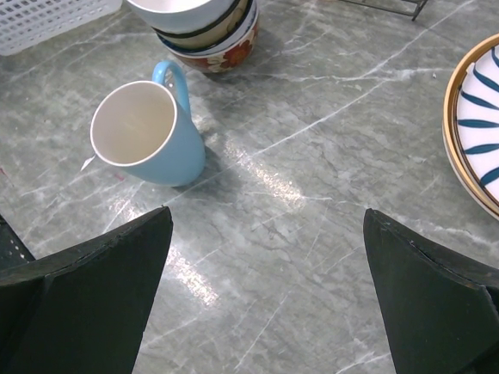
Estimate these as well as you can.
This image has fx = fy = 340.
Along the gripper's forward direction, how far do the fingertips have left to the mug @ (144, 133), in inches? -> 6.9 inches
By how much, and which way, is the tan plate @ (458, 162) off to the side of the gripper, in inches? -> 6.2 inches right
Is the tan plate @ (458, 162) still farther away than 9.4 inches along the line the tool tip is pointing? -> no
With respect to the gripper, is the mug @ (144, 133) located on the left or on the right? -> left
